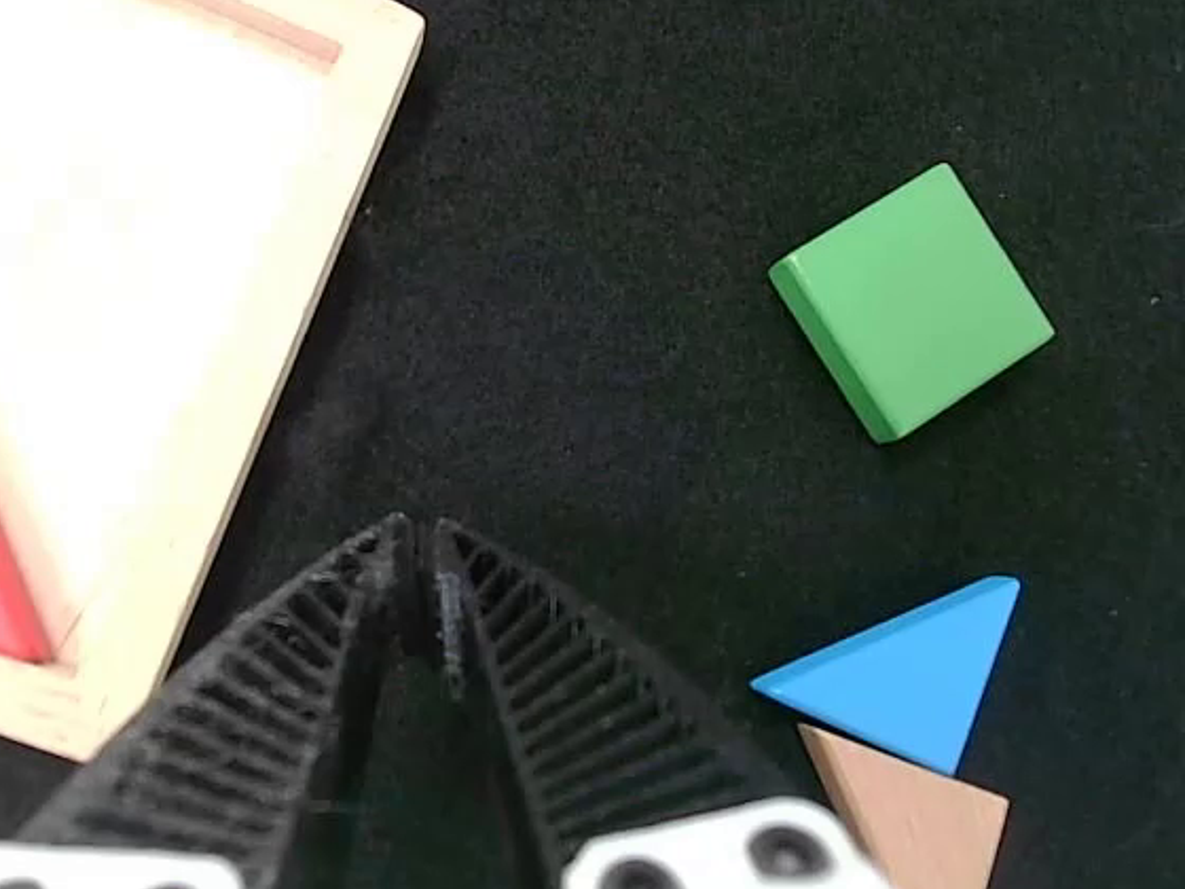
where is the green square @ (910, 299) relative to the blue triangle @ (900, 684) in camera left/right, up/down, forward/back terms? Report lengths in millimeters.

right by 5 millimetres; up by 63 millimetres; forward by 8 millimetres

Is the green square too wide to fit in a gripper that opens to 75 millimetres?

no

